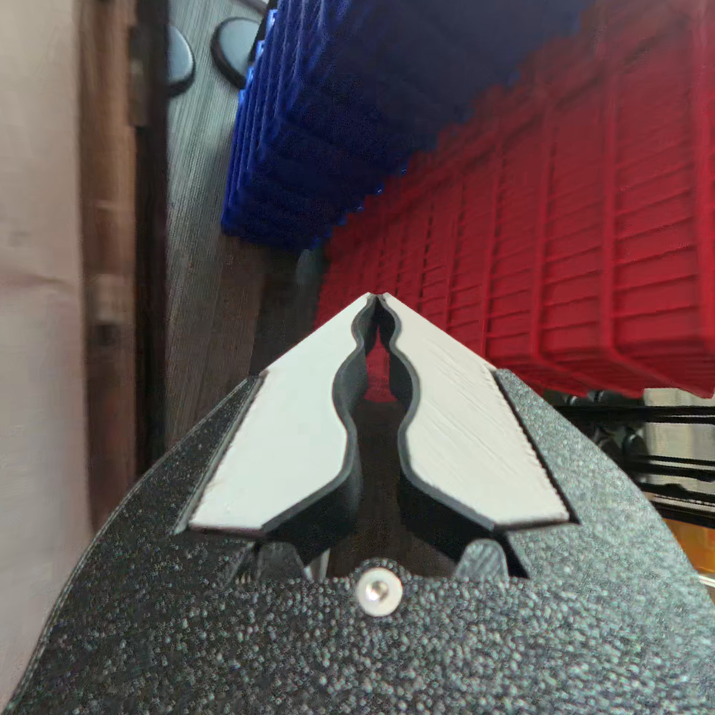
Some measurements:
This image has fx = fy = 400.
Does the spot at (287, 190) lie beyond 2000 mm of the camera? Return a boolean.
False
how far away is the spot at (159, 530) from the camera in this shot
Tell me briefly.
The depth is 66 mm.
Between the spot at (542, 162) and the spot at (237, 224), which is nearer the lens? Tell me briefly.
The spot at (542, 162) is the nearer one.
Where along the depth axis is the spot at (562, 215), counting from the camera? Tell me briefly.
Its depth is about 510 mm.
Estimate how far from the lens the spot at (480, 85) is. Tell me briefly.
I'd say 557 mm.
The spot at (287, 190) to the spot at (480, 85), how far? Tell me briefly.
It comes to 467 mm.
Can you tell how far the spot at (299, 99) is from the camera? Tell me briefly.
Roughly 618 mm from the viewpoint.
